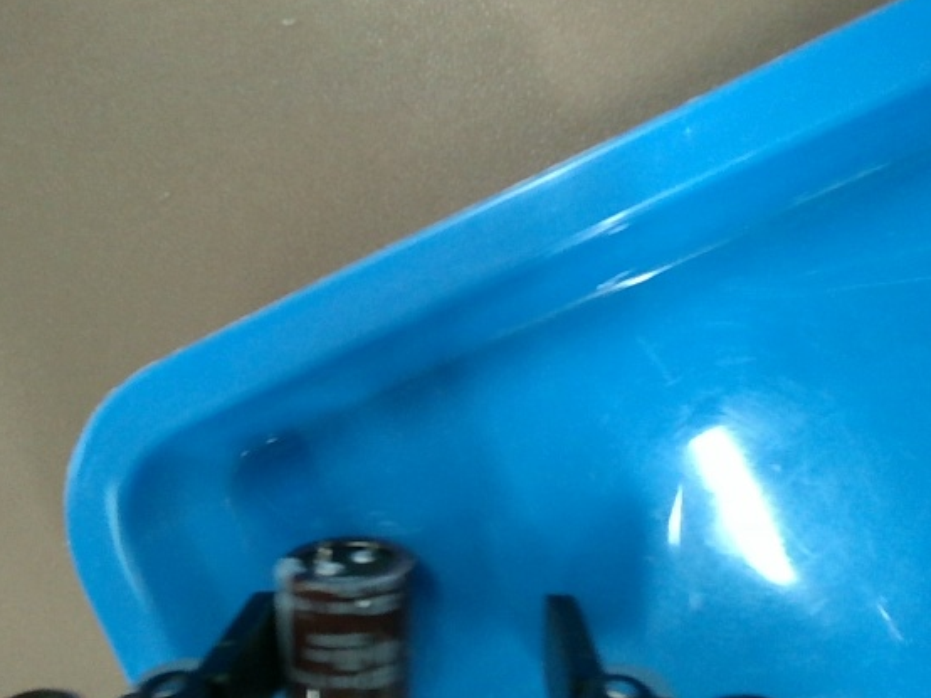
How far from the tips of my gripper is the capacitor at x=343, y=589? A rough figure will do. That's about 0.04 meters.
